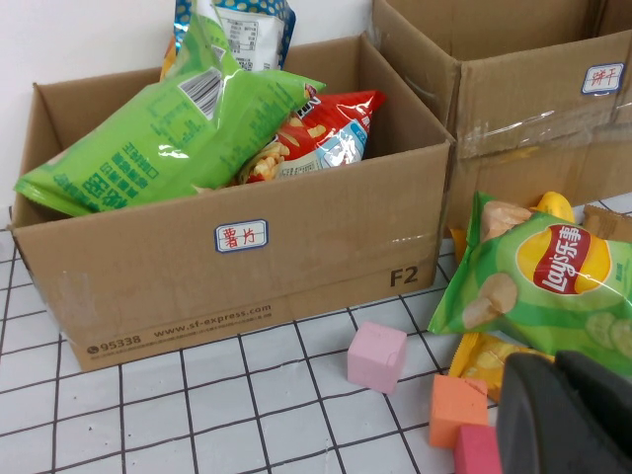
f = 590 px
How far is the yellow packet located at [481, 355] from me, looking through this camera? A rough figure will do.
Approximately 18 inches.

Tell me if the pink cube located at [376, 357] would slide into a 0.69 inches opening without touching the sides. Return a boolean.
False

Looking at this photo, what's the depth of the orange cube located at [459, 399]? A rough figure will do.
Approximately 16 inches.

